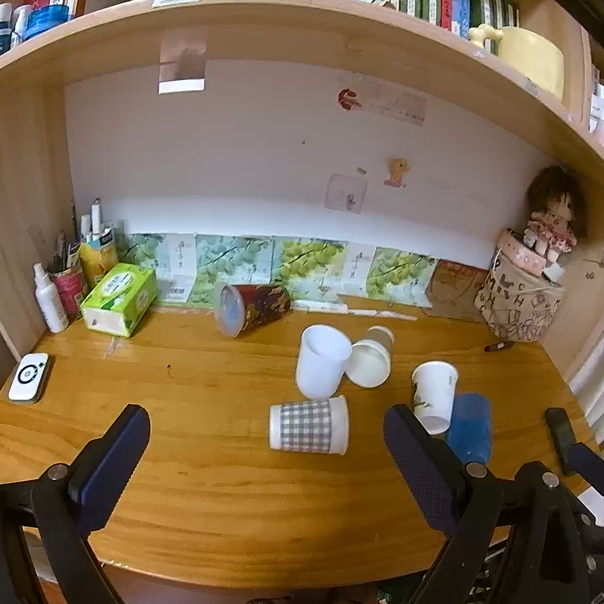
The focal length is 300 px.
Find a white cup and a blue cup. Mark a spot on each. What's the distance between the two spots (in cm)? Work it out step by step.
White cup: at (323, 375), depth ≈ 35.5 cm
Blue cup: at (470, 421), depth ≈ 30.9 cm
Offset in the image plane ≈ 20.8 cm
Depth offset = 35.5 − 30.9 = 4.6 cm
Total distance = √(offset in the image plane² + depth offset²) = √(20.8² + 4.6²) = 21.3 cm
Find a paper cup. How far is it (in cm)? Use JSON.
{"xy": [369, 360], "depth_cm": 40.0}
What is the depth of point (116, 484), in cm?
7.5
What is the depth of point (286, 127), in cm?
42.4
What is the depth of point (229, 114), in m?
0.409
